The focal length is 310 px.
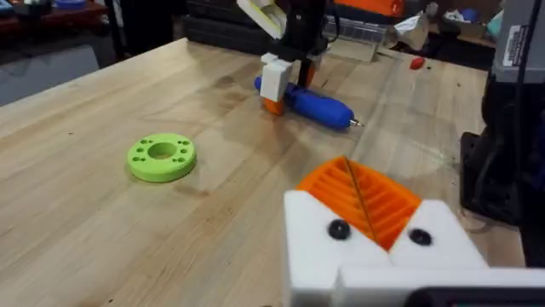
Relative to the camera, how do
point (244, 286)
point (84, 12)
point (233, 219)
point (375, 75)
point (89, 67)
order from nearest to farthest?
point (244, 286) → point (233, 219) → point (375, 75) → point (84, 12) → point (89, 67)

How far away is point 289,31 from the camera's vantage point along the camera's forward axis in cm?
50.3

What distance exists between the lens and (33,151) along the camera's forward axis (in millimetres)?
434

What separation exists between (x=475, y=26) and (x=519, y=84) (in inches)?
53.53

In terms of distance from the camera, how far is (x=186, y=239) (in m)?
0.338

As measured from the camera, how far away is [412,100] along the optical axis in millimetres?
653

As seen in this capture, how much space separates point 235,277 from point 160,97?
1.295 feet

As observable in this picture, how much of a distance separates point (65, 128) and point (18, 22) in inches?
40.60

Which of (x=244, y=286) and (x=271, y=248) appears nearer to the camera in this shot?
(x=244, y=286)

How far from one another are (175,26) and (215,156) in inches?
91.77

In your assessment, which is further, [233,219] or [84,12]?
[84,12]

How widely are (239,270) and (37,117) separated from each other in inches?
17.01

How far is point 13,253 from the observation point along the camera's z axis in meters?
0.310

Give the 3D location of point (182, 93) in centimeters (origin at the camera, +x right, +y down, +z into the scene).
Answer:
(-17.0, -12.2, 60.1)

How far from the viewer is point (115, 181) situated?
0.399m

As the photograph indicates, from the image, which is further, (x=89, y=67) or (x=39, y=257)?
(x=89, y=67)

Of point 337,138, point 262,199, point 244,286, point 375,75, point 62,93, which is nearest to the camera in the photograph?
point 244,286

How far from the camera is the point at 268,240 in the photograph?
346 millimetres

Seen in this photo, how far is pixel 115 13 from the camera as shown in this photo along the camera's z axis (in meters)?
2.322

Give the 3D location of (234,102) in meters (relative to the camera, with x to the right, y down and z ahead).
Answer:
(-0.067, -0.102, 0.586)

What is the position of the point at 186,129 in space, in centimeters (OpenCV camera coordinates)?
(-13.7, -4.4, 50.4)

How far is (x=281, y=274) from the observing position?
1.033ft

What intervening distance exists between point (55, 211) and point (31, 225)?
0.086 feet
